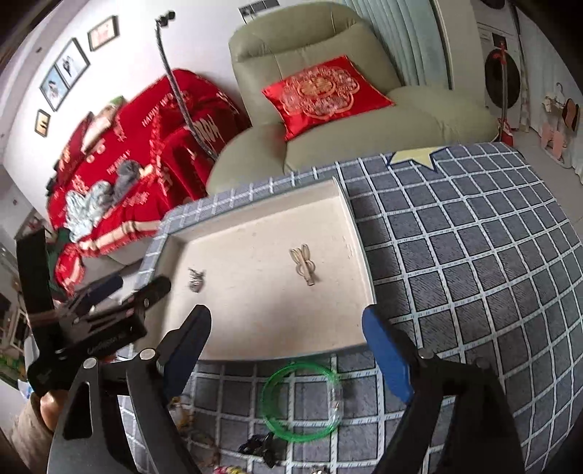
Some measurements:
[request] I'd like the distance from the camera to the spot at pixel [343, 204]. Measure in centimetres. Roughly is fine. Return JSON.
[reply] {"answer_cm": 27}
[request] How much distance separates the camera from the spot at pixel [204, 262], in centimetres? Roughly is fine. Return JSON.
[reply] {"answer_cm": 32}
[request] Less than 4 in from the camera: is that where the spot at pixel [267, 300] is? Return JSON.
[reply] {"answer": false}
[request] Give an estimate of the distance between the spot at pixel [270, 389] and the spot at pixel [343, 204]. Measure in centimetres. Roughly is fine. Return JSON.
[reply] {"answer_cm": 23}
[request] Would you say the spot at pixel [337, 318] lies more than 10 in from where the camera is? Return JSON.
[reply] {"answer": false}
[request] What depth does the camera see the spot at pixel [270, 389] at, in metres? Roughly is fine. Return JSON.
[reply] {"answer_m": 0.18}
